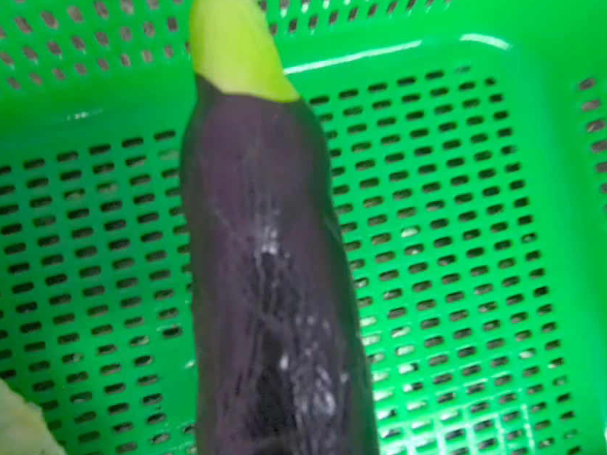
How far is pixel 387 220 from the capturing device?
0.188 metres

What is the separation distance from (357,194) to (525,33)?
0.086 meters

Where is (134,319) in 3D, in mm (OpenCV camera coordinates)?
(-62, 31, 177)

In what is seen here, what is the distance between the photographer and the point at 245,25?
78 mm

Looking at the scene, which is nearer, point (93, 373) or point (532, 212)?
point (93, 373)

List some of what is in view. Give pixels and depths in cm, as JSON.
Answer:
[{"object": "dark eggplant", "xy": [266, 268], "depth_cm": 7.2}]

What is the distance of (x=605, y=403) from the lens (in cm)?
19.8

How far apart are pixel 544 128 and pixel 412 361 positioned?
100 mm

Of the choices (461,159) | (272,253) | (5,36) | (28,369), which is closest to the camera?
(272,253)

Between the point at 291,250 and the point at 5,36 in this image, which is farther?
the point at 5,36

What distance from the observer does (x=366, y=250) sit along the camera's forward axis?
18.6 centimetres

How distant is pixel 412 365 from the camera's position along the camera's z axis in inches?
7.54

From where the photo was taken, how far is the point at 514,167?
19.8 cm

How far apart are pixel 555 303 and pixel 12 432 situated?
0.623 ft

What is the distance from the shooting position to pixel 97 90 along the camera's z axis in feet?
0.543

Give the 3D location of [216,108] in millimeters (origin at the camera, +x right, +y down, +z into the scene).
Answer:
(-14, -17, 75)

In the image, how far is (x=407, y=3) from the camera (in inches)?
6.74

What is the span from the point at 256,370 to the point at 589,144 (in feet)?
0.549
